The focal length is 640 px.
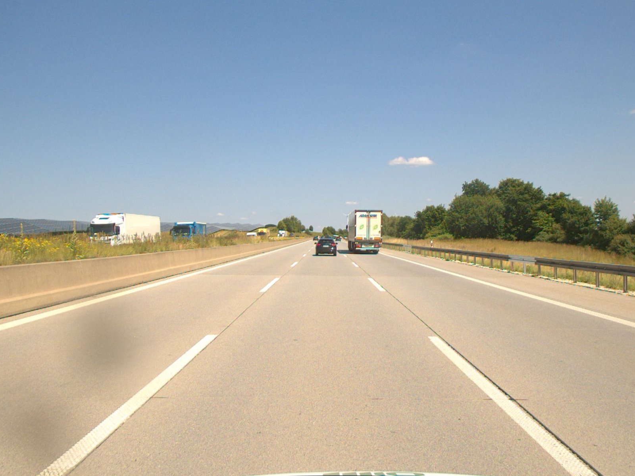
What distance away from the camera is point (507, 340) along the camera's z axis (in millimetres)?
9777

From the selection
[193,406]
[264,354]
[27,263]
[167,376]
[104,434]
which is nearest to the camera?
[104,434]

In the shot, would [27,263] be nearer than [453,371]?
No

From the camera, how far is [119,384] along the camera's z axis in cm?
690

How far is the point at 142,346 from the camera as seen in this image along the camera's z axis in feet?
30.2

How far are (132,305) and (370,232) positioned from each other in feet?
151

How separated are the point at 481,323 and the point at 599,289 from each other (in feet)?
31.4

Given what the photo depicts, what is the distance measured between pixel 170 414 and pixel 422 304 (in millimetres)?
10131

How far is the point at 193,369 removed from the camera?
24.7ft

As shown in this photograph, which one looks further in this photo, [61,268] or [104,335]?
[61,268]

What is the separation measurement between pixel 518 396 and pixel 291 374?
2.49m

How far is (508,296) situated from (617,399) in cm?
1143

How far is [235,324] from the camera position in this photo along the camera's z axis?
11530 millimetres

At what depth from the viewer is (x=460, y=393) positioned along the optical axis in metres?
6.32

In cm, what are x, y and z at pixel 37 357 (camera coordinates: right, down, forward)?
(-359, 146, 837)

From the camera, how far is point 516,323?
38.3 ft

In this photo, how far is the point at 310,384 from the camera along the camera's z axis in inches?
269

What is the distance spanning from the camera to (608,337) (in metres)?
10.0

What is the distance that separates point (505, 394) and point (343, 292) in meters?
12.2

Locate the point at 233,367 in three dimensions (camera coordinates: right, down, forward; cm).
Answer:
(-99, 147, 762)

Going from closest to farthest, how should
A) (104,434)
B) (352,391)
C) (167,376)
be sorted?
(104,434)
(352,391)
(167,376)

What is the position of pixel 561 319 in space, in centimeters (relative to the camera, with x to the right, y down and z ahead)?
(476, 151, 1234)

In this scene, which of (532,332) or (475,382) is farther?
(532,332)
